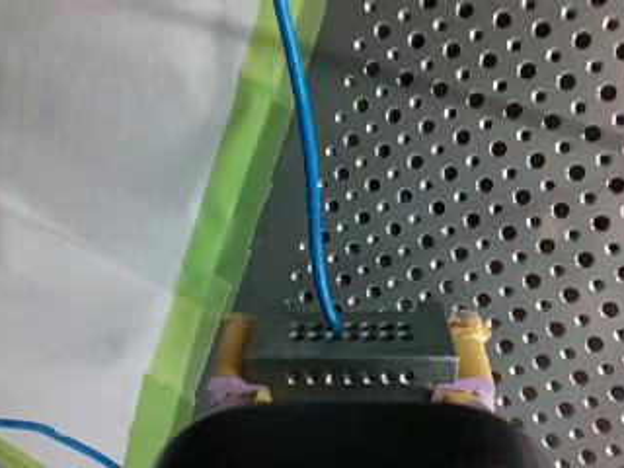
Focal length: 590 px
Work out whether the spot at column 379, row 283 or the spot at column 613, row 125 is the more distant one. Answer: spot at column 379, row 283
the camera and the spot at column 207, row 223 more than 20 cm apart? Answer: yes
I want the one farther from the camera, the spot at column 285, row 273 or the spot at column 599, row 392. Answer: spot at column 285, row 273
What depth does the camera see the spot at column 63, row 264 at? (in centimetres) Just the number. Answer: 42.4
distance from camera to the spot at column 209, row 156? (in centimetres) Just the number. Answer: 36.4
how far the spot at column 285, row 273 from the spot at column 379, row 283
(in centimetres) Just the number. Answer: 5.9
